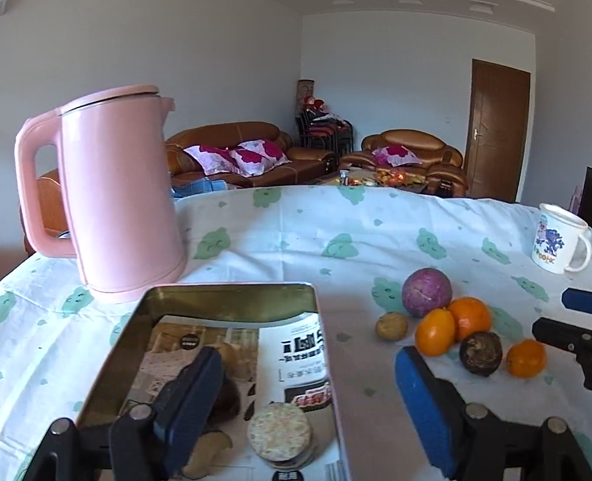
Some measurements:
how far between the surface at column 426, row 318 and the surface at column 486, row 267
A rough figure will do. Don't use digits.
two hundred twenty-two millimetres

Depth order question: does the surface at column 133, row 200 come after the surface at column 426, row 318 going away from the camera? Answer yes or no.
yes

In terms of distance from the camera, by what margin does the surface at column 415, row 69 exceed the surface at column 230, row 440? A rough figure will do. Don't use digits.
three thousand three hundred seventy-six millimetres

